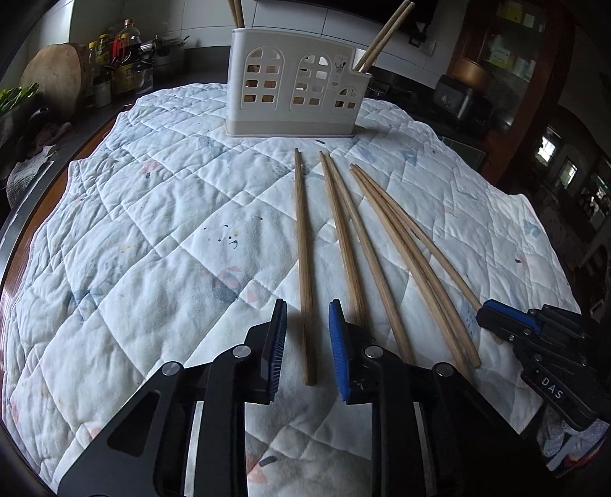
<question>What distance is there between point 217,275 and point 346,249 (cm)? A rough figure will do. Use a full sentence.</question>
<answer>A string stretched from point 217,275 to point 346,249 would measure 9 cm.</answer>
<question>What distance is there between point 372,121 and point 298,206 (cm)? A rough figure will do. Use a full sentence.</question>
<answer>A string stretched from point 372,121 to point 298,206 would measure 36 cm.</answer>
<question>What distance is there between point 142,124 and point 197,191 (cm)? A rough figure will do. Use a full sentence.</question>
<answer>A string stretched from point 142,124 to point 197,191 would measure 25 cm.</answer>
